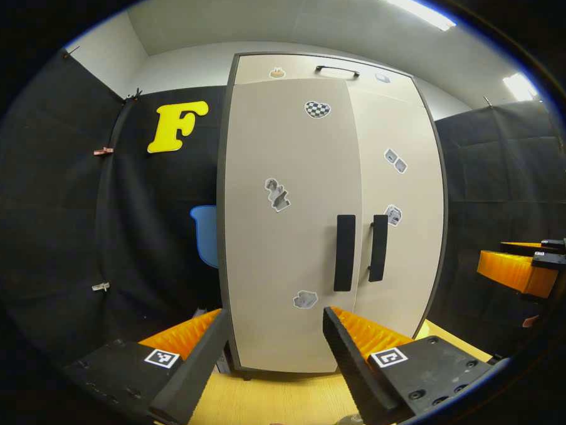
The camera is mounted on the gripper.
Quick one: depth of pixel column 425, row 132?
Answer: 34.5 cm
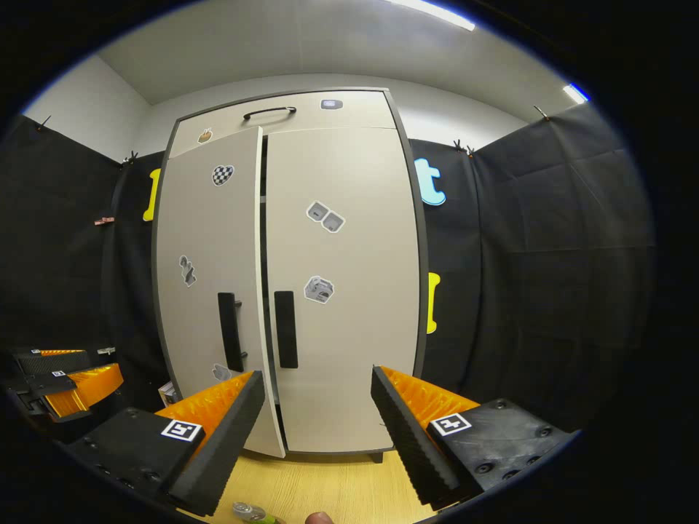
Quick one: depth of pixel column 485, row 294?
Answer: 102.8 cm
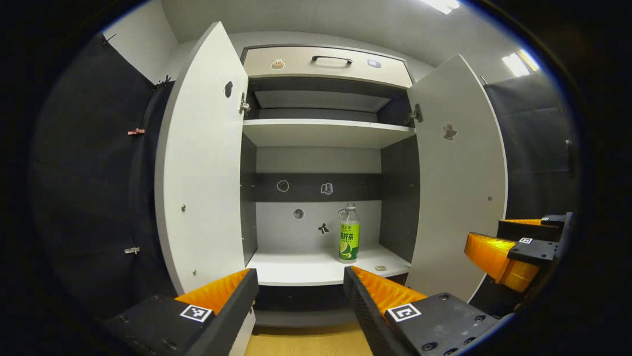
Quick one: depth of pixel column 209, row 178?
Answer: 26.0 cm
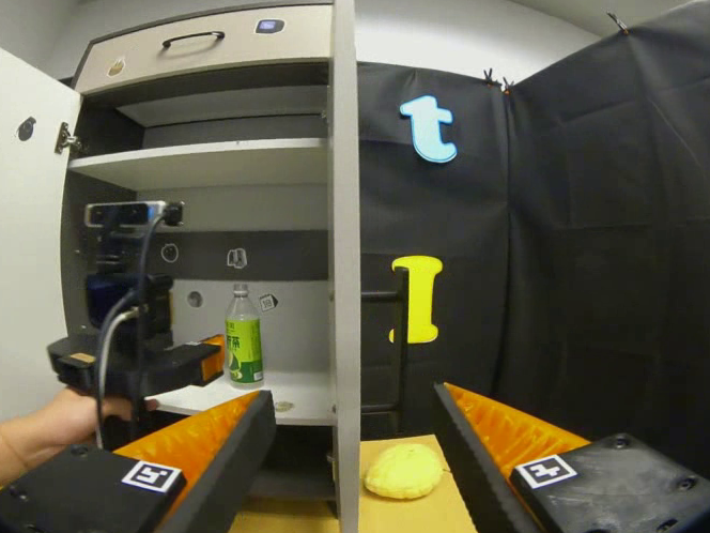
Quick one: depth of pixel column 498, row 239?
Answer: 111.3 cm
